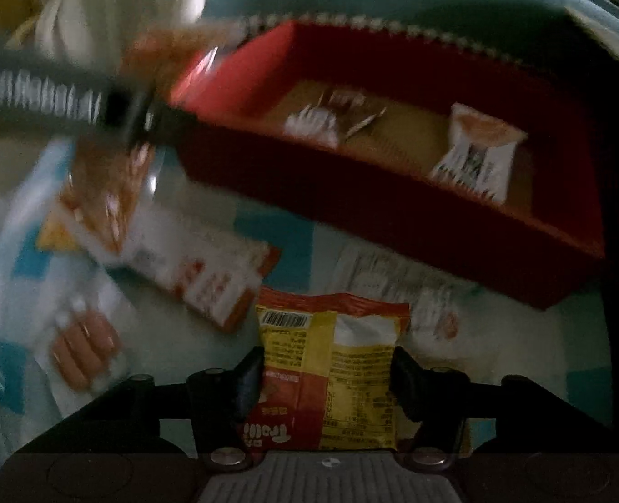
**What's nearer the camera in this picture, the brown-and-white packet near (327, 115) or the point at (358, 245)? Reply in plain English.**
The nearer to the camera, of the brown-and-white packet near (327, 115) and the point at (358, 245), is the point at (358, 245).

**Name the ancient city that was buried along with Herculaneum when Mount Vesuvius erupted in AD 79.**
Pompeii was buried by the eruption along with Herculaneum.

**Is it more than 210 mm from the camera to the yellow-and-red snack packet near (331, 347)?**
No.

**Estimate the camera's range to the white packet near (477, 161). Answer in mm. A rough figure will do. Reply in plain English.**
The distance from the camera to the white packet near (477, 161) comes out to 221 mm.

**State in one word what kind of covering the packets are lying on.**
Tablecloth

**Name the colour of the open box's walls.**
The open box's walls are red.

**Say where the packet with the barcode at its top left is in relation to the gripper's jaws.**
Between the two jaws

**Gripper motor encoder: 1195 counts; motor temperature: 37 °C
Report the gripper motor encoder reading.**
1195 counts

